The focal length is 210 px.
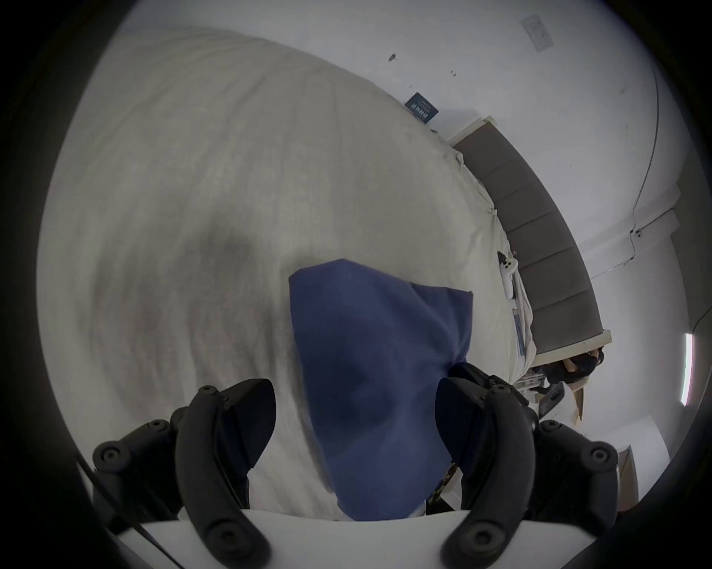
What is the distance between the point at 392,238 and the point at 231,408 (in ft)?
0.772

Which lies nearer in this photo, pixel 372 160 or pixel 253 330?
pixel 253 330

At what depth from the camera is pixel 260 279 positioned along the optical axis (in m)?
0.138

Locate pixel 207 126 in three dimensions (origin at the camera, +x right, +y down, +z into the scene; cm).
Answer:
(-14.9, -15.8, 13.4)

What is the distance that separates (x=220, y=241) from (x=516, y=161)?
3.577 feet

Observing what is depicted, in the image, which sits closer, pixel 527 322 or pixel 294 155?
pixel 294 155

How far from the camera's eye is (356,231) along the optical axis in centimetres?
21.5

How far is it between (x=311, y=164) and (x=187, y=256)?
0.538ft

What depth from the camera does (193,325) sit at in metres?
0.099

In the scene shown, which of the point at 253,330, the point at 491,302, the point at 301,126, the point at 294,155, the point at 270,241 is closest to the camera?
the point at 253,330

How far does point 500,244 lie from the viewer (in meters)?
0.637

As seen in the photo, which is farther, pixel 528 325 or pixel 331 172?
pixel 528 325

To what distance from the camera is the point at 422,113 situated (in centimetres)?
82.0

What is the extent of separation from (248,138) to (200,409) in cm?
23.1

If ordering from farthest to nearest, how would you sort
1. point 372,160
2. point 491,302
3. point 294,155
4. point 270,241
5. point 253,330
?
point 491,302, point 372,160, point 294,155, point 270,241, point 253,330

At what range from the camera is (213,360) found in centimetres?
10.1

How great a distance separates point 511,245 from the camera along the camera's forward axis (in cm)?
66.6

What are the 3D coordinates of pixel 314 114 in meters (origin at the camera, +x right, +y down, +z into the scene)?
(-0.064, -0.263, 0.249)

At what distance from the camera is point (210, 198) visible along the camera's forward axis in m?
0.126

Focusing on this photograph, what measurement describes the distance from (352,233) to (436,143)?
771 mm

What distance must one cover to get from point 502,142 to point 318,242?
111.3cm

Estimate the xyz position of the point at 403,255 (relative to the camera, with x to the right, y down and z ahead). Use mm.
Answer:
(58, -36, 253)

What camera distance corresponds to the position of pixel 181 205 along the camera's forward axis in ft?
0.361
